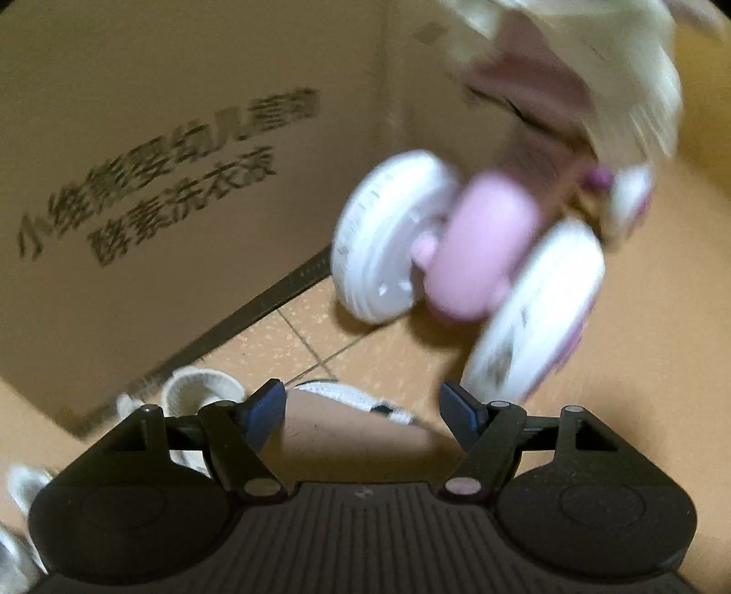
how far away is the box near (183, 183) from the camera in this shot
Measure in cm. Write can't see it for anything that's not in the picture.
17.4 cm

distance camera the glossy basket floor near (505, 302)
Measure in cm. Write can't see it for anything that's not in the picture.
can't see it

